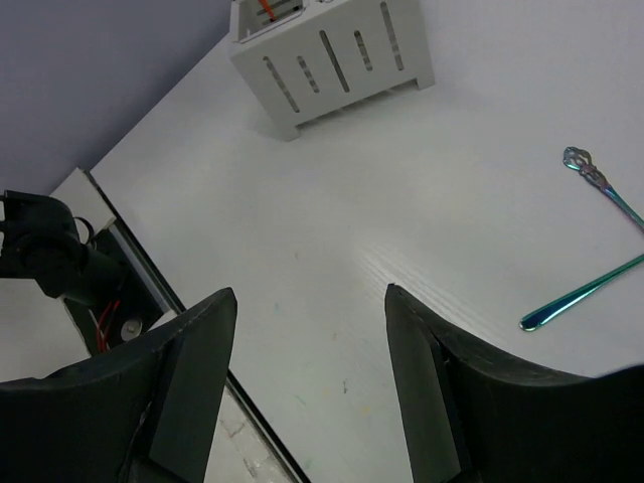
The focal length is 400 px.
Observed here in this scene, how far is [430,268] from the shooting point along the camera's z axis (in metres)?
0.349

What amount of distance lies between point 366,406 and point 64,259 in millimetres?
326

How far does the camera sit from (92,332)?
47.9 centimetres

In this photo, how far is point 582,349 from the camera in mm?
278

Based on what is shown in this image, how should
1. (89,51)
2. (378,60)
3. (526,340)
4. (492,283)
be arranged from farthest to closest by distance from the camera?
(89,51) → (378,60) → (492,283) → (526,340)

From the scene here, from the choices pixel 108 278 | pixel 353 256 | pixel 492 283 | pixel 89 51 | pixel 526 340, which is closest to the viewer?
pixel 526 340

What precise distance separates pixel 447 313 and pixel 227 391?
21.2 cm

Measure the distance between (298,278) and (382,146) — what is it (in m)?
0.170

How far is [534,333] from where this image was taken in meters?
0.294

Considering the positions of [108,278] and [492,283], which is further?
[108,278]

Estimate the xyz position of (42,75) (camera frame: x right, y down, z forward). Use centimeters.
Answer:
(-41.2, -24.7, 57.6)

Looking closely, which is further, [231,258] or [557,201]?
[231,258]

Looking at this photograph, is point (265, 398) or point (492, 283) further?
point (265, 398)

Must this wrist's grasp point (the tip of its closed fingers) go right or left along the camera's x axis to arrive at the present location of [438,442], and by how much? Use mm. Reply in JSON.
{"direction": "right", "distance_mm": 29}

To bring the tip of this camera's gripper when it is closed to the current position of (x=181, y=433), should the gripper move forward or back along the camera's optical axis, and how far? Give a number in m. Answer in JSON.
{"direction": "back", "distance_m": 0.057}

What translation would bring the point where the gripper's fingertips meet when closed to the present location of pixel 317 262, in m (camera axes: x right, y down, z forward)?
(-0.001, -0.001, 0.248)

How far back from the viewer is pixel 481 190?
36.4cm

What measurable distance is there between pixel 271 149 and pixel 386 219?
19.6cm

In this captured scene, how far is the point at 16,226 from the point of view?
1.192 feet

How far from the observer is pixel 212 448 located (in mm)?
347

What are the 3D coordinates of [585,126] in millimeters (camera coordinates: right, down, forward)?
(235, -106, 354)

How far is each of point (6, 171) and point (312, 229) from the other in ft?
1.727

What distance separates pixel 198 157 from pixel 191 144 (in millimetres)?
35

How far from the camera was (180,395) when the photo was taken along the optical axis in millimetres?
91

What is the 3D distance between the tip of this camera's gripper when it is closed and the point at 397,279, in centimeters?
22.0

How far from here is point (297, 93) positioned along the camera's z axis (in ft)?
1.429

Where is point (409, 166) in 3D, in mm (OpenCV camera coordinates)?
(87, -80, 408)
